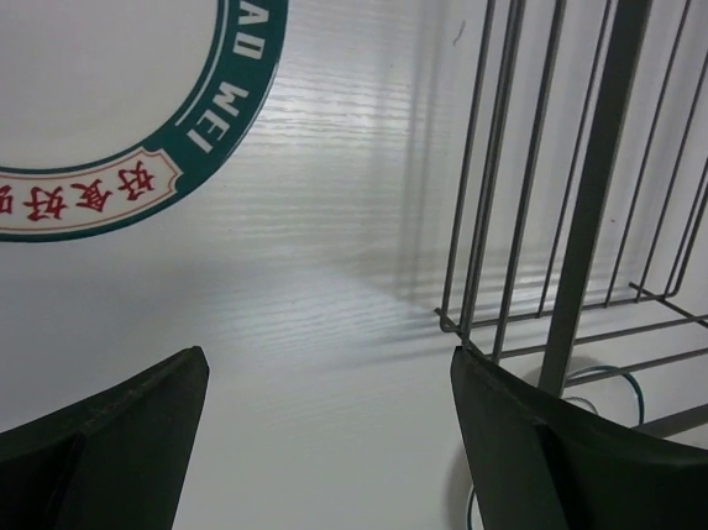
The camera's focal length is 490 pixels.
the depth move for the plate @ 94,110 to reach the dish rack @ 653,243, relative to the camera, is farther
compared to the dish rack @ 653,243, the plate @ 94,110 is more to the left in this shot.
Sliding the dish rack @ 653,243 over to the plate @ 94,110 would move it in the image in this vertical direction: up.
